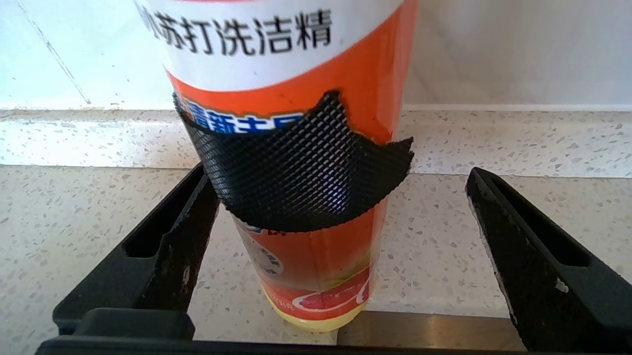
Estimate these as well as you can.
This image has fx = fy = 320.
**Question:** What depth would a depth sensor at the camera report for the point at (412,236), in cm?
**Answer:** 18.7 centimetres

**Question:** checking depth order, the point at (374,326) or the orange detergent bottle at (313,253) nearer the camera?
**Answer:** the orange detergent bottle at (313,253)

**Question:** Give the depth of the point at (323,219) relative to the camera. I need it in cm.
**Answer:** 7.6 centimetres

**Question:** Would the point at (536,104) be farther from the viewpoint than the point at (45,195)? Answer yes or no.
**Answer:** no

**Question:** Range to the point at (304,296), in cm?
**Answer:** 11.4 centimetres

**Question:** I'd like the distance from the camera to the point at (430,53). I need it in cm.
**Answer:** 16.8 centimetres

